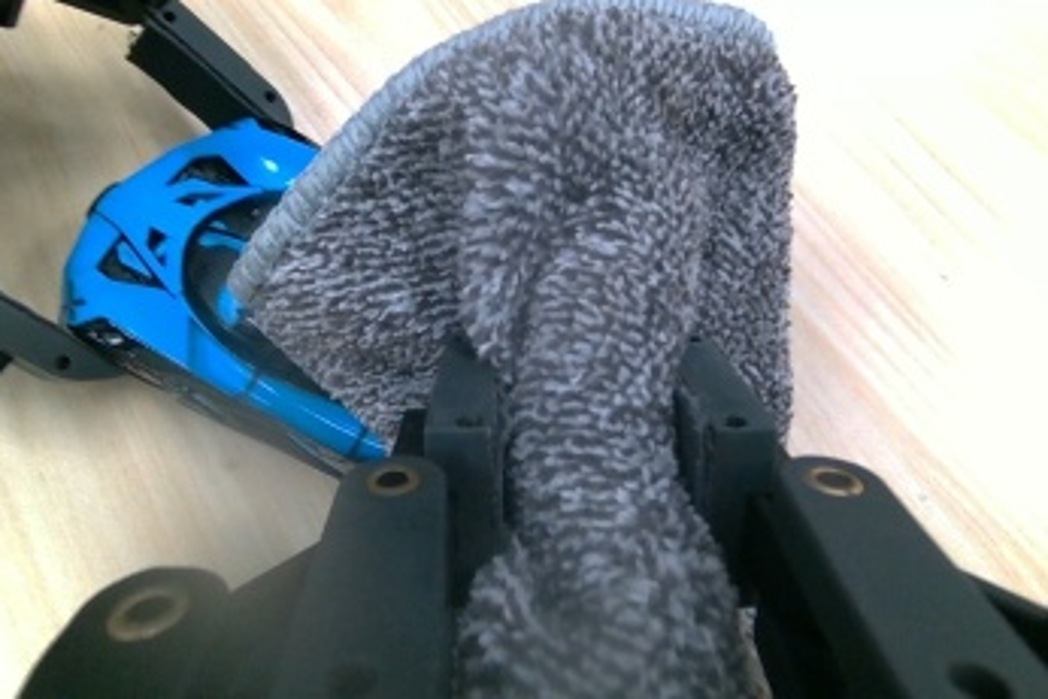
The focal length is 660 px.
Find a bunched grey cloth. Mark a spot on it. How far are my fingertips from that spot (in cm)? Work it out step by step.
Where the fingertips would meet: at (565, 373), depth ≈ 11.2 cm
Bunched grey cloth: at (586, 201), depth ≈ 9.0 cm
Ahead = object depth - fingertip depth = 9.0 - 11.2 = -2.2 cm
Right of the fingertips ≈ 0.1 cm
Down from the fingertips ≈ -2.5 cm
Total distance = √(ahead² + right² + down²) = √((-2.2)² + 0.1² + (-2.5)²) = 3.3 cm
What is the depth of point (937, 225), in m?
0.20
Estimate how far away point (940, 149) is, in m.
0.21
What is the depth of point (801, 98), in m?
0.21
